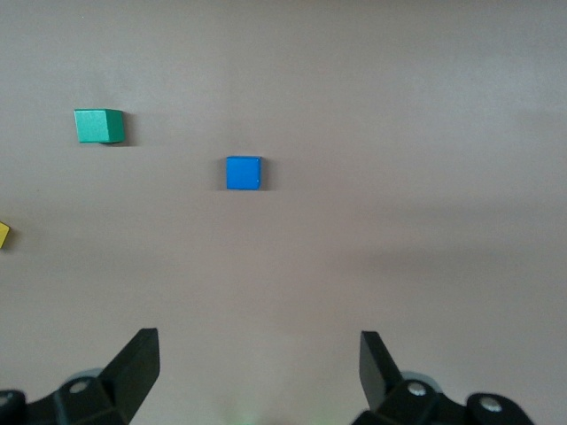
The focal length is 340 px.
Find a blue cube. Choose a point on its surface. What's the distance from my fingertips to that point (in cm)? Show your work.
Where the fingertips would meet: pixel (263, 338), depth ≈ 16.4 cm
Blue cube: pixel (243, 173), depth ≈ 53.4 cm
Forward = object depth − fingertip depth = 53.4 − 16.4 = 37.0 cm
Right of the fingertips ≈ -5.5 cm
Down from the fingertips ≈ -12.3 cm
Straight-line distance = √(forward² + right² + down²) = √(37.0² + (-5.5)² + (-12.3)²) = 39.4 cm
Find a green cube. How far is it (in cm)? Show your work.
Position in the image: (99, 126)
Edge pixels: (99, 109), (99, 142)
Size in pixels = 142 − 109 = 33 px
Physical size ≈ 4.9 cm
Depth = focal length × physical size ÷ size in pixels = 340 × 4.9 ÷ 33 = 50.5 cm
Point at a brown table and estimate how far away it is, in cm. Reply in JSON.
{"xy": [425, 133], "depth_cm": 55.6}
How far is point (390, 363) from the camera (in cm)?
11.9
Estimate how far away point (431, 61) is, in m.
0.531
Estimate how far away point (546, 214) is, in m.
0.582
